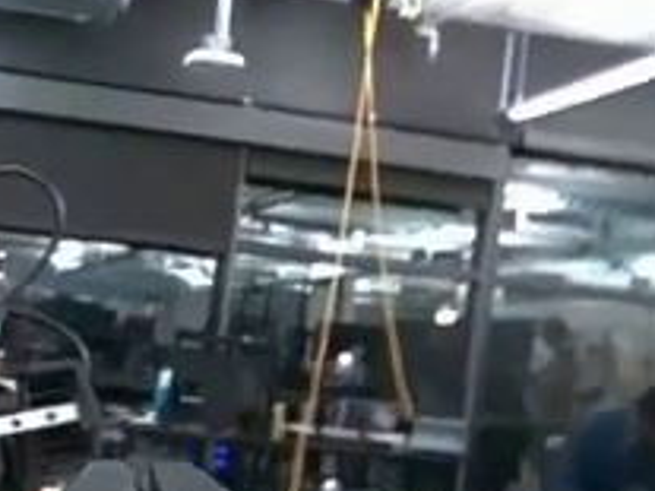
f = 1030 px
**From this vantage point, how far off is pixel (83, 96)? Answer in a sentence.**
The range from the camera to pixel (83, 96) is 4.29m.

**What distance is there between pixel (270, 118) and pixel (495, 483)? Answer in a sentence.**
The segment joining pixel (270, 118) and pixel (495, 483) has a length of 1.85m.

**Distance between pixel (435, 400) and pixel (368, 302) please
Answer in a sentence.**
The Euclidean distance from pixel (435, 400) to pixel (368, 302) measures 0.51m.

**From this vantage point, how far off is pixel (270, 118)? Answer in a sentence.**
In this image, the depth of pixel (270, 118) is roughly 4.56m.

